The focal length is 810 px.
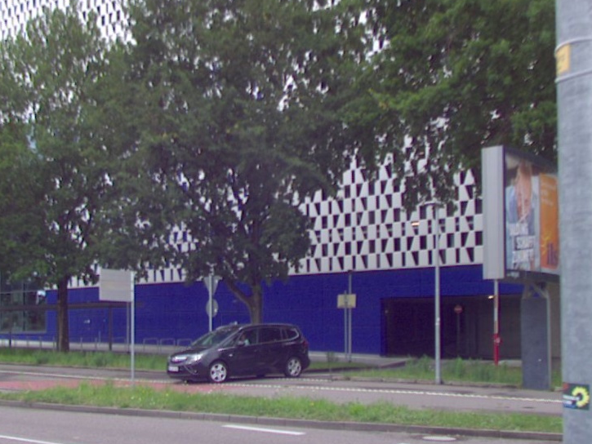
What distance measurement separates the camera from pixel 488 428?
498 inches

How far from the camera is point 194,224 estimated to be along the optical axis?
30.7m

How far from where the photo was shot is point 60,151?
34.1 meters

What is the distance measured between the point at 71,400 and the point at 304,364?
986cm

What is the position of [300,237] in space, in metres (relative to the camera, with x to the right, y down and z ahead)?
(0.10, 0.59, 32.32)

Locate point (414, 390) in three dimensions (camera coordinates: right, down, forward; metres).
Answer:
(2.85, 4.01, 20.06)

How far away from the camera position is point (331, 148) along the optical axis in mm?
28506

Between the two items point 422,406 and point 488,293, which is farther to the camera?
point 488,293

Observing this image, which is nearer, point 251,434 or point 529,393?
point 251,434

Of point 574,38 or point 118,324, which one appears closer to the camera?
point 574,38

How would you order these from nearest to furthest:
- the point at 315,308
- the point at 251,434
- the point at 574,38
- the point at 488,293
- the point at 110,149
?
the point at 574,38 < the point at 251,434 < the point at 110,149 < the point at 488,293 < the point at 315,308

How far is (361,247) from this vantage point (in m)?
44.4

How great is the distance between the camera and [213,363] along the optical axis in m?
22.5

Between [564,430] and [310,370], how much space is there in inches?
496

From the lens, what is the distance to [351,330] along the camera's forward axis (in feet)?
146

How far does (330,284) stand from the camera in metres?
45.2

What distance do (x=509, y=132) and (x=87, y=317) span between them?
35.3 metres

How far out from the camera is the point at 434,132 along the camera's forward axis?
2652cm

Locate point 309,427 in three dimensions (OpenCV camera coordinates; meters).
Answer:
(0.22, 3.25, 13.16)

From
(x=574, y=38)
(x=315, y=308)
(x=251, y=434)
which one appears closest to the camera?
(x=574, y=38)

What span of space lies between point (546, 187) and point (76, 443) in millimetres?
13946

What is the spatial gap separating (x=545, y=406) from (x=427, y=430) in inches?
182

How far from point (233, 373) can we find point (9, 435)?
11737 mm
